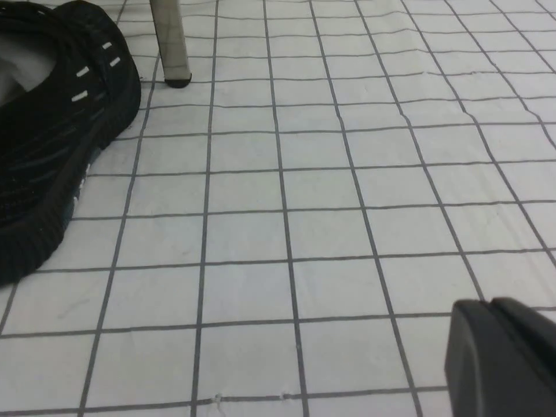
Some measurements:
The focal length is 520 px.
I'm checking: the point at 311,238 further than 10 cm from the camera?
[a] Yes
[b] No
[a] Yes

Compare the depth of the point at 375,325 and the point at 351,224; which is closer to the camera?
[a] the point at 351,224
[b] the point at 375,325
[b] the point at 375,325

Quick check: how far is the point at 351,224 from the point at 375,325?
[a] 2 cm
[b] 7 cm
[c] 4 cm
[b] 7 cm

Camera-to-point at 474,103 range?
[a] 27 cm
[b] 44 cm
[b] 44 cm

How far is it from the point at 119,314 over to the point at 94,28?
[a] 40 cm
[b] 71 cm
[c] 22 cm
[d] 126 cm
[c] 22 cm

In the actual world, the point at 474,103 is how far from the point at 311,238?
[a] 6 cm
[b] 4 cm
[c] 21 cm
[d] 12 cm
[c] 21 cm

